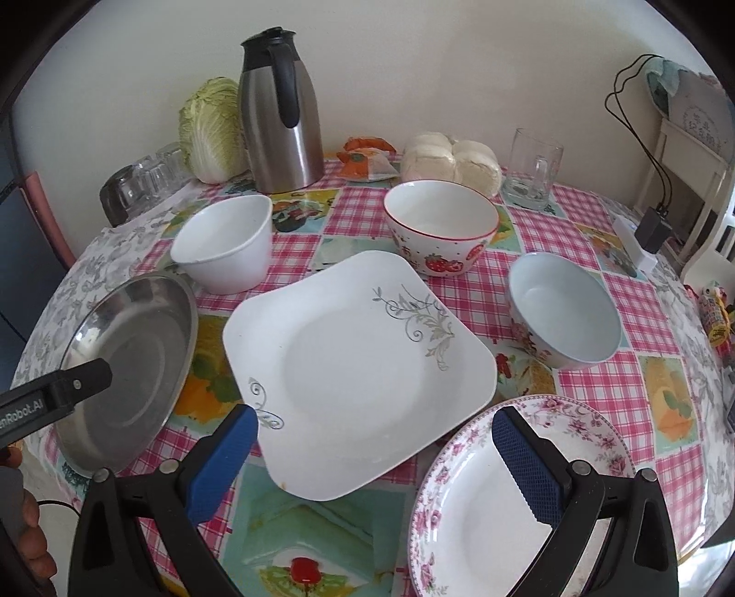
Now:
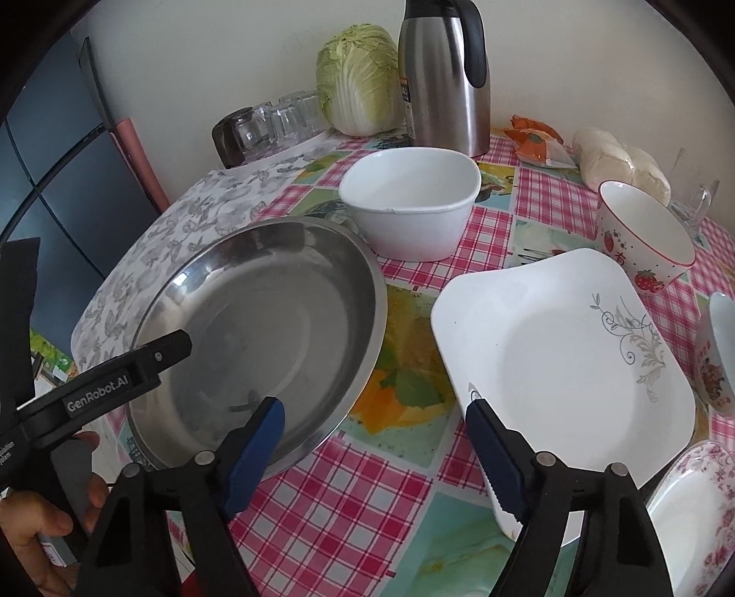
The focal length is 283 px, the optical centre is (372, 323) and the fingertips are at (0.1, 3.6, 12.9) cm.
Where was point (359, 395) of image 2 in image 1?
[176, 403]
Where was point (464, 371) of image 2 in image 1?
[249, 373]
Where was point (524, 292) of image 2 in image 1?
[307, 299]
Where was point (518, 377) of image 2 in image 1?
[301, 369]
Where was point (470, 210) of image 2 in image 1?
[273, 242]
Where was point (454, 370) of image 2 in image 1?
[239, 374]
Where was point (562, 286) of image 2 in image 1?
[344, 288]
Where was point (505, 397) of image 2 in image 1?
[288, 386]
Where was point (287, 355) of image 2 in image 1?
[151, 380]
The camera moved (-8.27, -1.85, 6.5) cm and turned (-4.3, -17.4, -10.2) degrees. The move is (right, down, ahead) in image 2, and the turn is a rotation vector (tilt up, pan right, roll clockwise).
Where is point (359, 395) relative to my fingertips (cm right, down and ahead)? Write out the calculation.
Match in image 1: (176, 403)
Lens distortion: too large to triangulate
Depth ≈ 13.7 cm
Right of the camera = (x − centre x) × depth / focal length = (359 − 372) × 13.7 / 283 = -0.6 cm
Down from the camera = (y − centre y) × depth / focal length = (395 − 323) × 13.7 / 283 = 3.5 cm
Offset = (right, down, depth) − fingertips = (-0.6, 3.5, 13.7) − (0.1, 3.6, 12.9) = (-0.7, -0.1, 0.8) cm
Between the fingers? maybe
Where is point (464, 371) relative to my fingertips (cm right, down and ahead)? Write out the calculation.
Match in image 1: (249, 373)
Lens distortion: too large to triangulate
Depth ≈ 14.4 cm
Right of the camera ≈ 4.9 cm
Down from the camera ≈ 2.5 cm
Offset = (right, down, depth) − fingertips = (4.9, 2.5, 14.4) − (0.1, 3.6, 12.9) = (4.8, -1.1, 1.5) cm
Between the fingers? no
